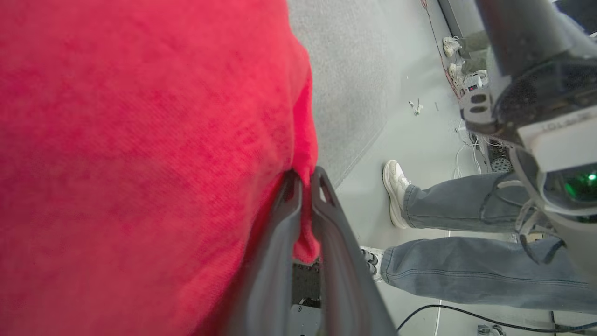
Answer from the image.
**Question:** Taking 13 cm as the threshold, is the spot at (335, 81) beyond it from the camera? (Y/N)
**Answer:** Y

**Question:** Depth comparison between the spot at (510, 38) and the spot at (361, 49): which is farther?
**Answer:** the spot at (361, 49)

**Question:** What's the distance from my viewpoint to the spot at (336, 105)?
**Answer:** about 22.9 cm

**Question:** How far apart, point to point, are the spot at (361, 49) and the spot at (336, 105)?
**Answer:** about 11.1 cm

